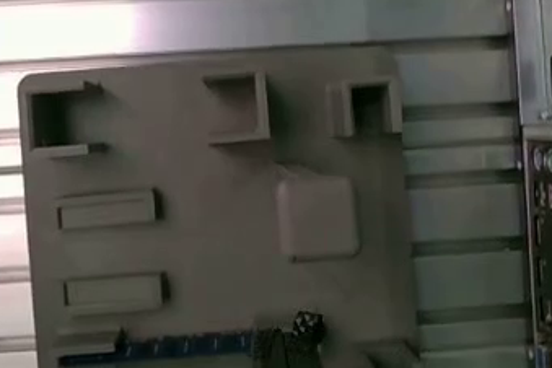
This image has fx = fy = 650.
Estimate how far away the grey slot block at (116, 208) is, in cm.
36.6
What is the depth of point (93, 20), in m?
0.38
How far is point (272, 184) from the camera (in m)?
0.37
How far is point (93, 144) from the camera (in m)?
0.35
